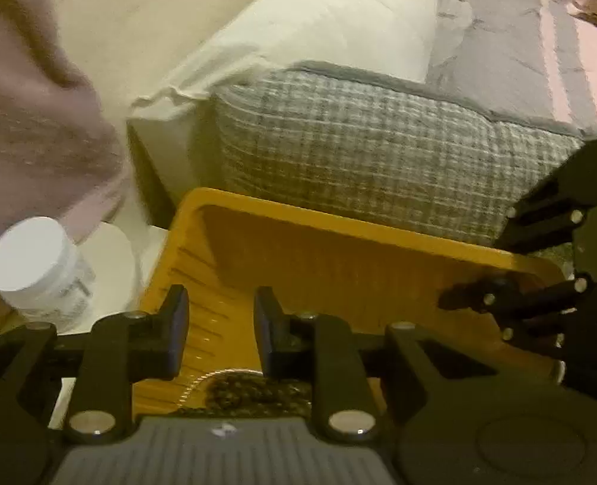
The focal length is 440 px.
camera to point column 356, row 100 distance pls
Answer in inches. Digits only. 12.7
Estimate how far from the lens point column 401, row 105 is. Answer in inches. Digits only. 12.8
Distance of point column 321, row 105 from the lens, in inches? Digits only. 12.7
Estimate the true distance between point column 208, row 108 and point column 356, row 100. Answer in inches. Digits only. 5.5
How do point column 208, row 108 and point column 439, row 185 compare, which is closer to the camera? point column 439, row 185
